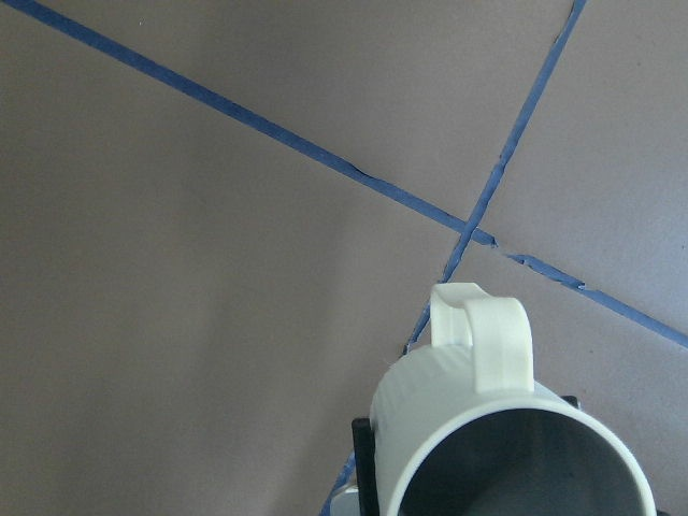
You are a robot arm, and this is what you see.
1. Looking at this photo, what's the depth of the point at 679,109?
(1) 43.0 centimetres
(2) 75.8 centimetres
1
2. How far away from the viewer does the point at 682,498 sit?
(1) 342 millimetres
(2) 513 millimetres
2
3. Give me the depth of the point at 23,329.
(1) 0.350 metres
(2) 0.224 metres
1
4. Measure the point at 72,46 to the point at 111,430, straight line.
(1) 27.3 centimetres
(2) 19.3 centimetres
1
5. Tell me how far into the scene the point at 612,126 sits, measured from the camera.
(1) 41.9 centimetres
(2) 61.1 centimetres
1
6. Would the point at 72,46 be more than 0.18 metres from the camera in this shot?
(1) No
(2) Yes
2
